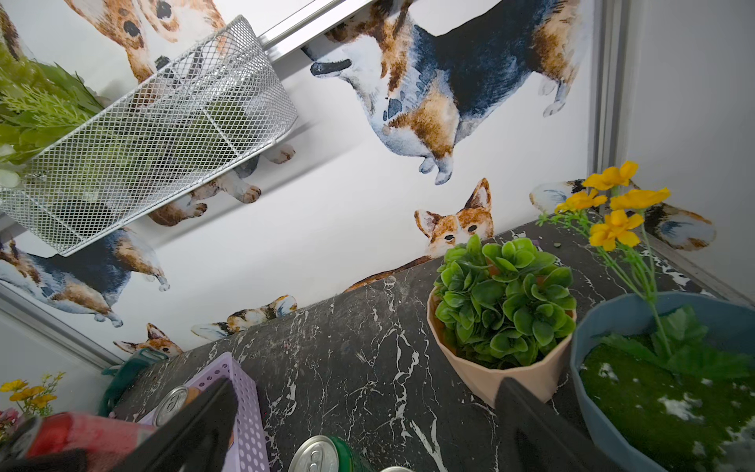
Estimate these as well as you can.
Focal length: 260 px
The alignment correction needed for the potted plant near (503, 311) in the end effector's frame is 0.121 meters to the right and 0.071 meters down.
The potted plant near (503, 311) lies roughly 0.186 meters from the fingertips.
